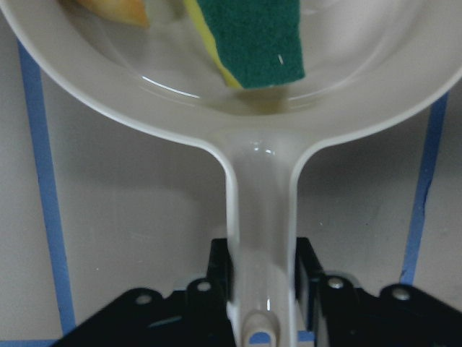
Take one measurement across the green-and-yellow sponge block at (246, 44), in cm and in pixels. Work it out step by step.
Actual size: about 5.0 cm
Opposite edges: (204, 44), (301, 44)
Size in the image = 301 - 204 = 97 px
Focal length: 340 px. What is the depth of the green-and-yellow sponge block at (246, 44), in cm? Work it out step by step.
Distance = focal length * actual size / size in the image = 340 * 5.0 / 97 = 17.5 cm
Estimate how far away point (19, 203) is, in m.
0.206
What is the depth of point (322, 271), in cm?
12.2
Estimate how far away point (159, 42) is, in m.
0.179
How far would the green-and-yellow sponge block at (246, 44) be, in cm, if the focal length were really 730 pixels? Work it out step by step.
Distance = focal length * actual size / size in the image = 730 * 5.0 / 97 = 37.6 cm
